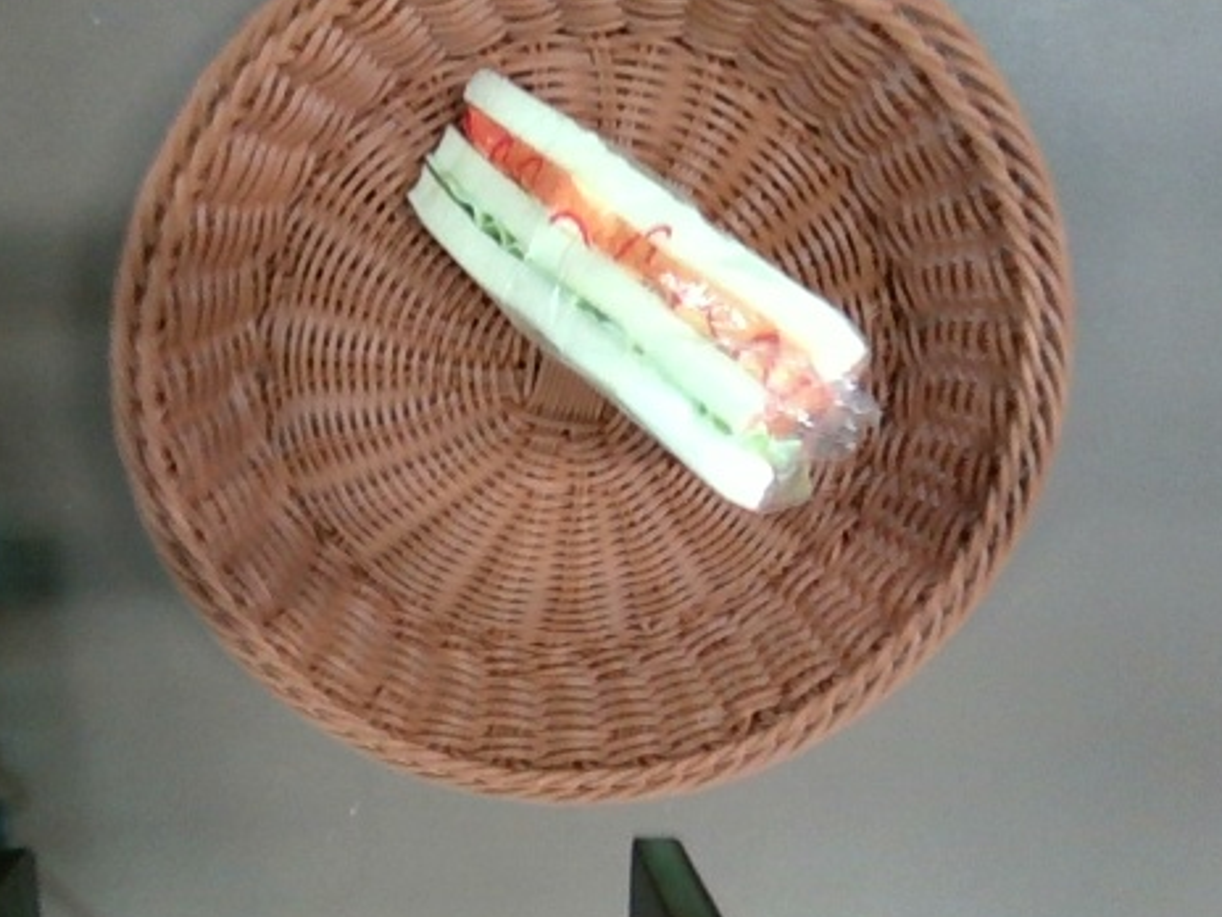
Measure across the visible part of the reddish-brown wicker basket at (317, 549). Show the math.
Physical size ≈ 28.5 cm
Edge pixels: (114, 335), (1070, 335)
Size in the image = 1070 - 114 = 956 px
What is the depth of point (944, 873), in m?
0.445
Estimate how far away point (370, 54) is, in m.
0.302
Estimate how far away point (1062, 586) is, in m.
0.397
